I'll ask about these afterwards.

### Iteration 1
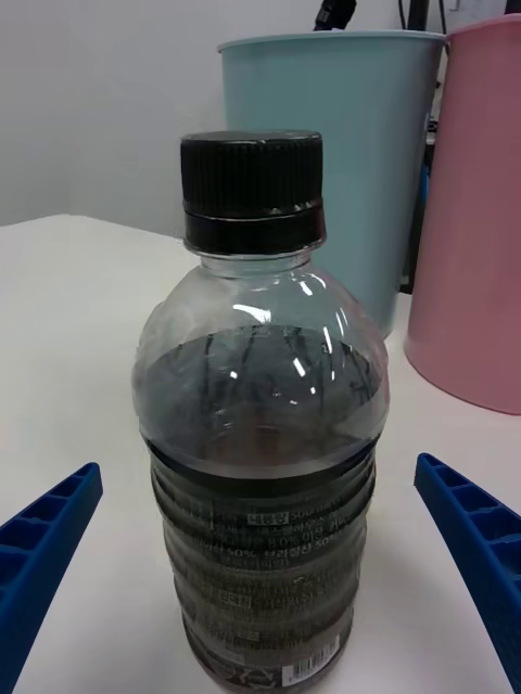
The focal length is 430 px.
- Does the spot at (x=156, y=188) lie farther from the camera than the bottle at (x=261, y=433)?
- yes
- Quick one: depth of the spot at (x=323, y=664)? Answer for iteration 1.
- 14.7 cm

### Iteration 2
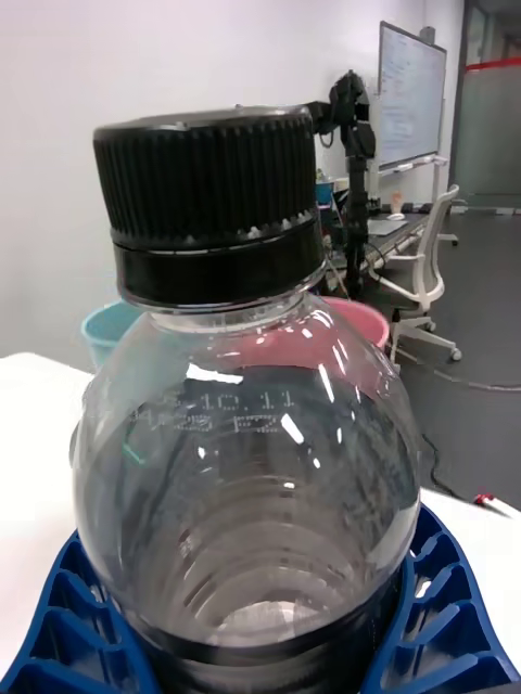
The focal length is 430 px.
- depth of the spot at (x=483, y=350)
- 245.6 cm

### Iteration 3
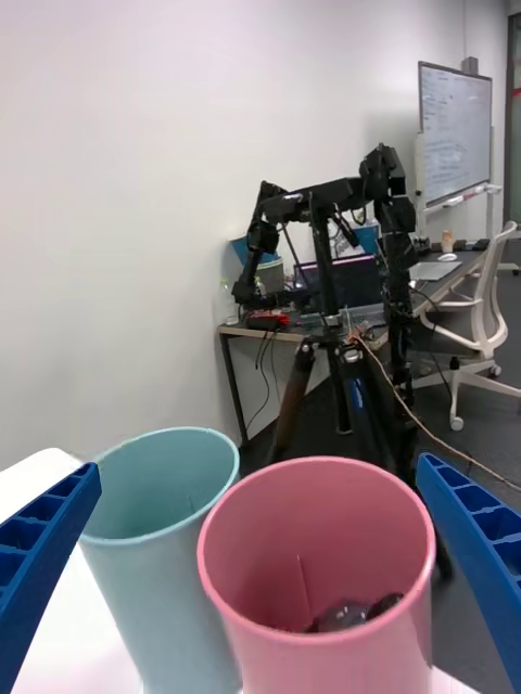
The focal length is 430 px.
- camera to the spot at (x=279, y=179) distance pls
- 216.3 cm
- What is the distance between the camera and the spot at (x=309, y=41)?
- 221.9 cm
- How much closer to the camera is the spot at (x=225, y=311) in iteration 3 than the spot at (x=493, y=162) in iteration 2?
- 377.2 cm
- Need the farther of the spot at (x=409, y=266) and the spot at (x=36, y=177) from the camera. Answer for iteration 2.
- the spot at (x=409, y=266)
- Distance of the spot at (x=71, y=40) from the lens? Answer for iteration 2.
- 141.4 cm
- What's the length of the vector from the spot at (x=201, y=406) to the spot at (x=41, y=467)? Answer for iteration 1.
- 21.0 cm
